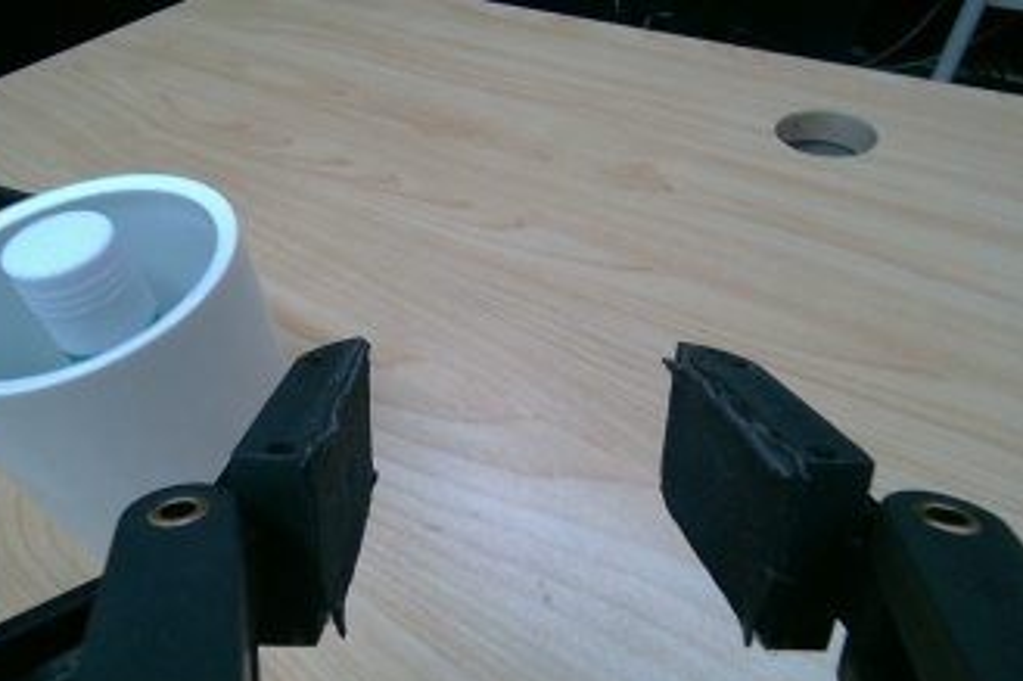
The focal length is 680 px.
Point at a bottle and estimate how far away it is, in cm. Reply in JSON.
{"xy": [73, 284], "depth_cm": 15.0}
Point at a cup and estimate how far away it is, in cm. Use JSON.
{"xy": [104, 374], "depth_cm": 14.1}
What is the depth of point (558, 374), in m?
0.254
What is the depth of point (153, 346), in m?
0.145
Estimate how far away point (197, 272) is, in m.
0.203
